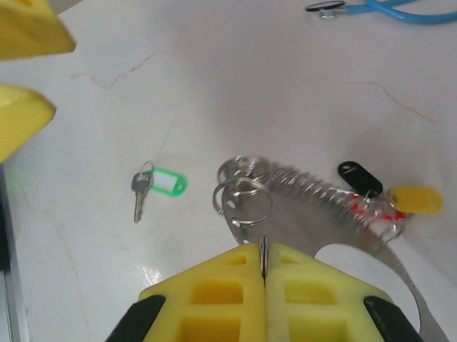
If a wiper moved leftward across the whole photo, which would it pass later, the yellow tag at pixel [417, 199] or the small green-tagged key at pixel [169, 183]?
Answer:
The small green-tagged key.
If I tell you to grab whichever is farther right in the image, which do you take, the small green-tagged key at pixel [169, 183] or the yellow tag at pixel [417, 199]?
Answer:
The yellow tag.
